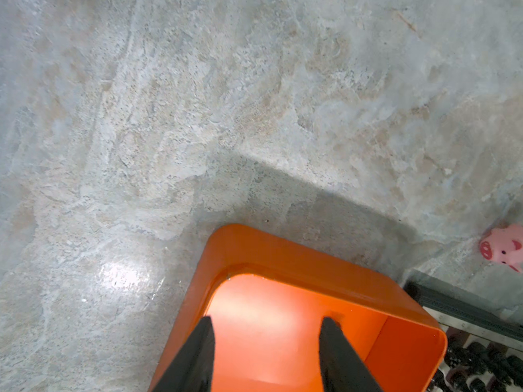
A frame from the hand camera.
Counting everything to the gripper's left as seen by the camera, is the black pawn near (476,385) one of the things counted? Answer: no
If the image is revealed gradually from the bottom up, which of the black pawn or the pink toy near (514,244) appears last? Answer: the pink toy
Would a small move of the gripper to the camera's right take it farther from the black pawn? Answer: no
